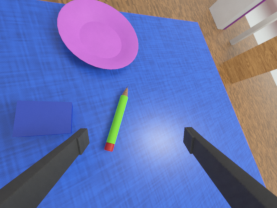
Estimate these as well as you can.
**Question:** Relative to the camera, is the marker located at x=116, y=122 nearer than the plate located at x=98, y=34? (Y/N)
**Answer:** Y

**Question:** Give me the range from the camera to the point at x=144, y=173. Round it.
**Answer:** I'd say 0.23 meters.

**Question:** I'd like the distance from the camera to the point at x=165, y=75. Round it.
**Answer:** The camera is 0.32 meters from the point at x=165, y=75.

**Question:** What depth does the camera see the point at x=85, y=39 at? Round it.
**Answer:** Close to 0.24 meters.

